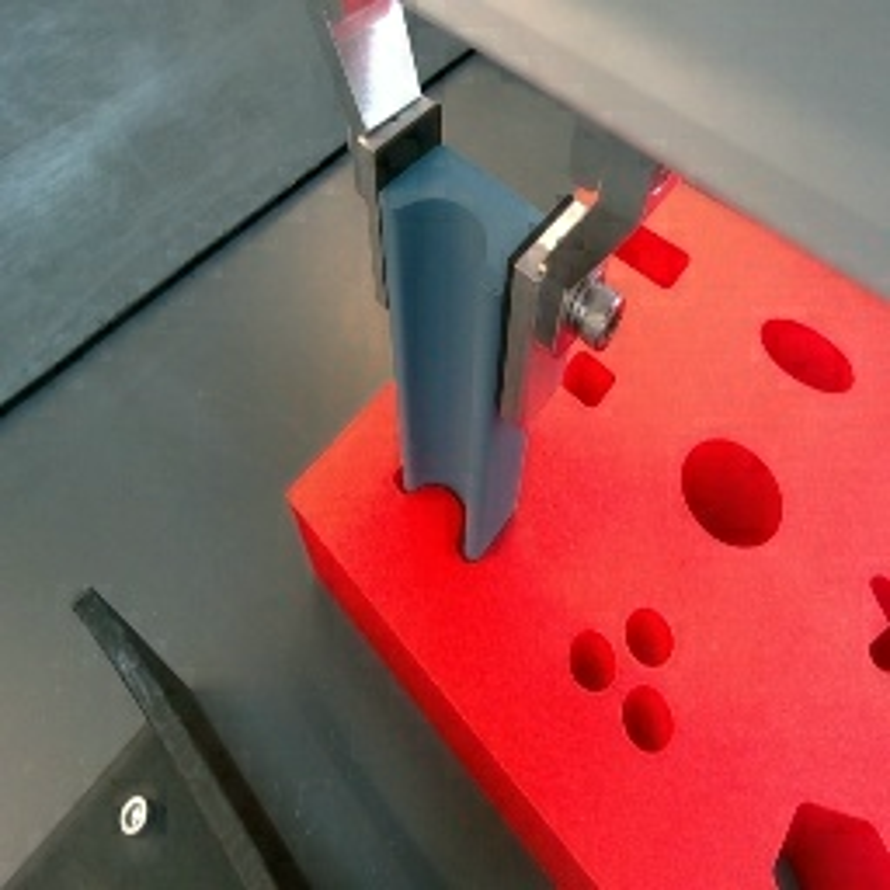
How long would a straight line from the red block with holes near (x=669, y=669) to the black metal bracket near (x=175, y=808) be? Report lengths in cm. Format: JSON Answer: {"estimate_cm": 17.3}
